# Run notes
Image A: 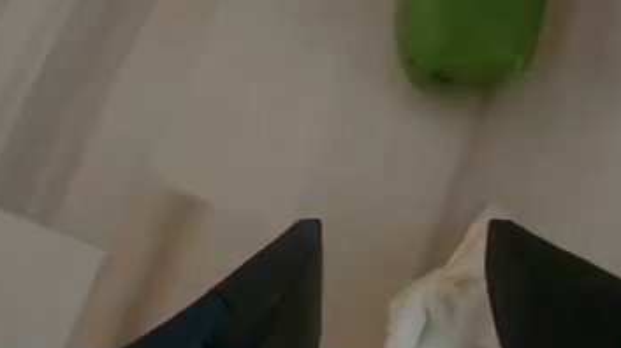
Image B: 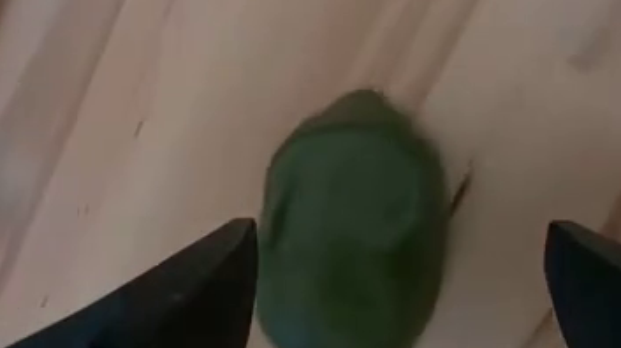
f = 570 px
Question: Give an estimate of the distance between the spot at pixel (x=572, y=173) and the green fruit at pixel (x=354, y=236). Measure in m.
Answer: It comes to 0.064m.

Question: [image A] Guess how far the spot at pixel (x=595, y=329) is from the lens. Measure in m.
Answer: Close to 0.065m.

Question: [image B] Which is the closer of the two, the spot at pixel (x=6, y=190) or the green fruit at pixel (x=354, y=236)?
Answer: It looks like the green fruit at pixel (x=354, y=236) is nearer.

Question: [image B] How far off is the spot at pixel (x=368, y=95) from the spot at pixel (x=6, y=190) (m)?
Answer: About 0.149m, straight-line.

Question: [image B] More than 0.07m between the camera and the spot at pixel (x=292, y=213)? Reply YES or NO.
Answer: YES

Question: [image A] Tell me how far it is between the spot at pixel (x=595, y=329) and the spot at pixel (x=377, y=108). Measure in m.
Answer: It's about 0.127m.

